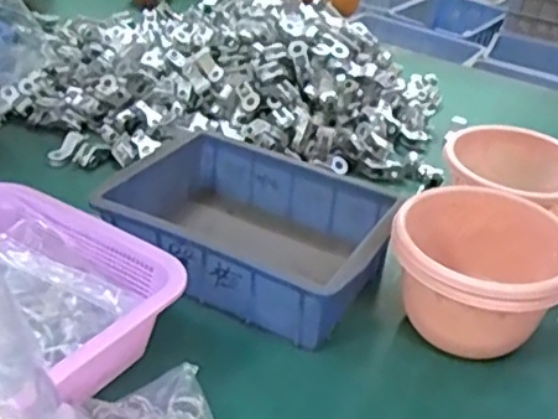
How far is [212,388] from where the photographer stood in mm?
532

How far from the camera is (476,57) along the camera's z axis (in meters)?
2.441

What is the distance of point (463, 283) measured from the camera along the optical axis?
538 millimetres

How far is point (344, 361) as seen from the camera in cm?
58.6

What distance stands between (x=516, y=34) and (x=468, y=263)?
216.5cm

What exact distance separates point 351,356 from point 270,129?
313 mm

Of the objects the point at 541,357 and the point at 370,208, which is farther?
the point at 370,208

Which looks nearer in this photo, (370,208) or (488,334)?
(488,334)

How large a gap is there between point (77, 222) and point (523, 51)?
7.410ft

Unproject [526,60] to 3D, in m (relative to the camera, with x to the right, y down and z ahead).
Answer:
(0.867, -0.522, 2.475)

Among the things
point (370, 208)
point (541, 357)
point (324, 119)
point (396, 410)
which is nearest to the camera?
point (396, 410)

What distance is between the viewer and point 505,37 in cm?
255.5

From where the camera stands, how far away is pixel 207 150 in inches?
29.71

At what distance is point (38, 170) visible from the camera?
799mm

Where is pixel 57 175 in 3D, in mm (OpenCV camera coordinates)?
(-242, -37, 800)

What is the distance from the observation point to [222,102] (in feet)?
2.813

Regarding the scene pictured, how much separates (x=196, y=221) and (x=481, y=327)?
30.0 cm

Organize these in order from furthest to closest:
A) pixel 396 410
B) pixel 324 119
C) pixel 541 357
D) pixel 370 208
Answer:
pixel 324 119 → pixel 370 208 → pixel 541 357 → pixel 396 410

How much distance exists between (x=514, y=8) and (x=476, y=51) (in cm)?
29.2

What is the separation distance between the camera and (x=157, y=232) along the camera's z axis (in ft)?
2.008

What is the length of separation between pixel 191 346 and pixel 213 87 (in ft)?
1.278

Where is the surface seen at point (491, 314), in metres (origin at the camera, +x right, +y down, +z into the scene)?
(0.163, 0.080, 0.541)

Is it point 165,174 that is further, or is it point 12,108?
point 12,108
